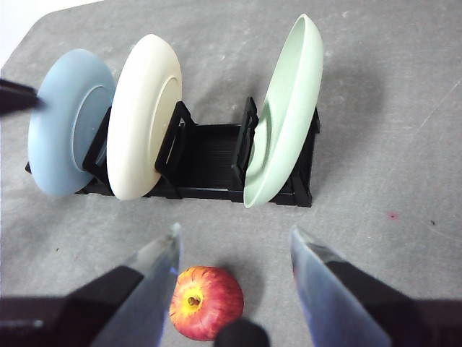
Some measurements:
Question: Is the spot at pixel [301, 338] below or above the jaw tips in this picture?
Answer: below

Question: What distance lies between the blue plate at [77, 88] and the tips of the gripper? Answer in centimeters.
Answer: 32.9

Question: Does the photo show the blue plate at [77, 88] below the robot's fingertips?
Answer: no

